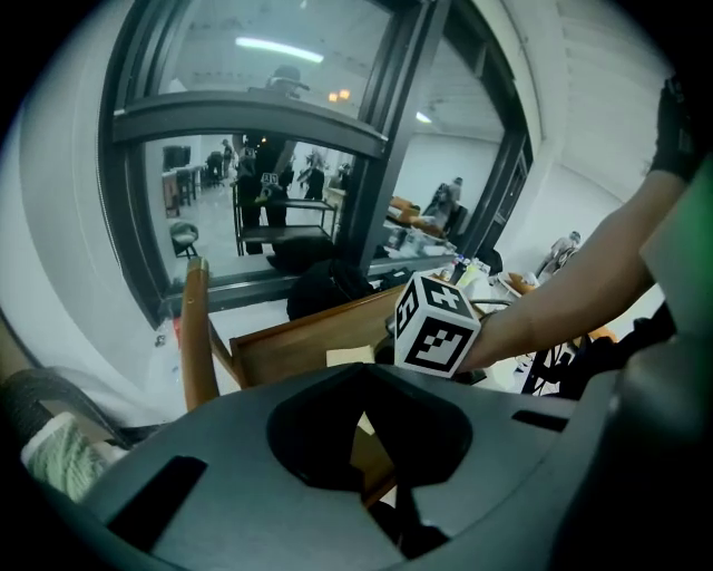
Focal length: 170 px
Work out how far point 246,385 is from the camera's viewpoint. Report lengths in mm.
approx. 184 mm
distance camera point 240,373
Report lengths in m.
approx. 0.191 m
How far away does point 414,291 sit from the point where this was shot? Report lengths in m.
approx. 0.161 m
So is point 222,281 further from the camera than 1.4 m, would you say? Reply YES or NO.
NO
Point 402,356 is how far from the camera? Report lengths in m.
approx. 0.143 m
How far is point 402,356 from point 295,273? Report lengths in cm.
approx. 77.1 cm
